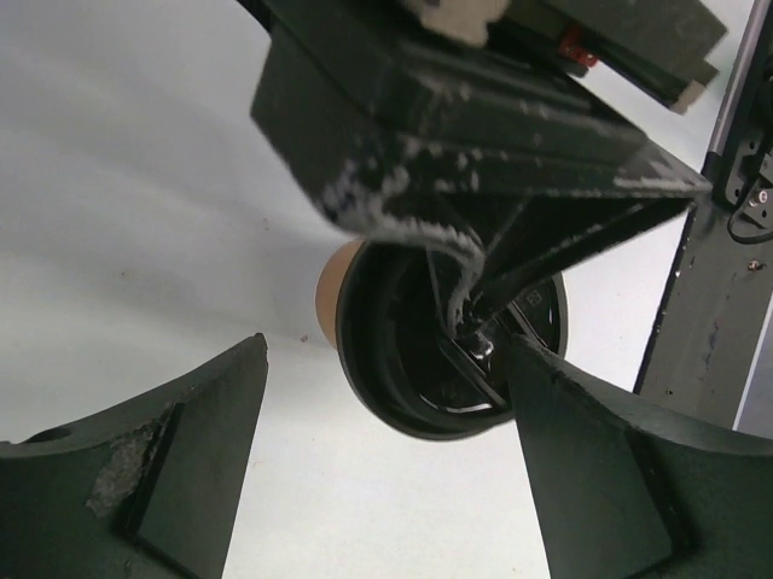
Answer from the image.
In the left-right direction, the black lid near x=411, y=363 is displaced from the claw by 8 millimeters to the right.
The camera's distance to the black lid near x=411, y=363 comes out to 147 millimeters.
